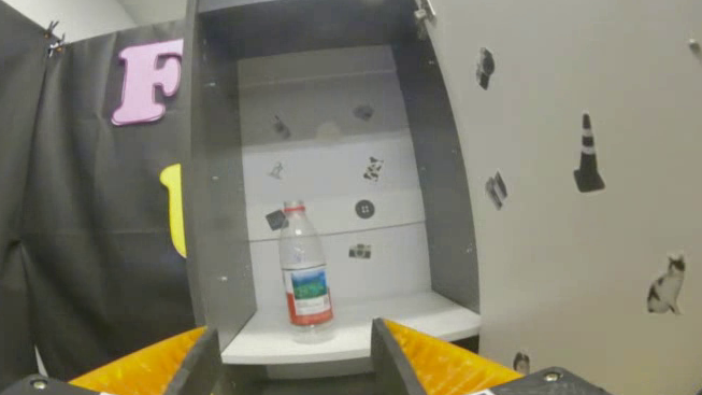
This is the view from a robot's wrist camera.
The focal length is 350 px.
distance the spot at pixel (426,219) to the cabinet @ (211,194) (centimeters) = 43
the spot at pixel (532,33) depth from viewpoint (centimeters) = 24
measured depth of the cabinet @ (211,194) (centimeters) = 46
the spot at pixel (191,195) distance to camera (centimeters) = 38
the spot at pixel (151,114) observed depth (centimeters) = 86
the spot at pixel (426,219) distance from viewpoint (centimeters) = 70
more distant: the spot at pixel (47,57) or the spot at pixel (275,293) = spot at pixel (47,57)
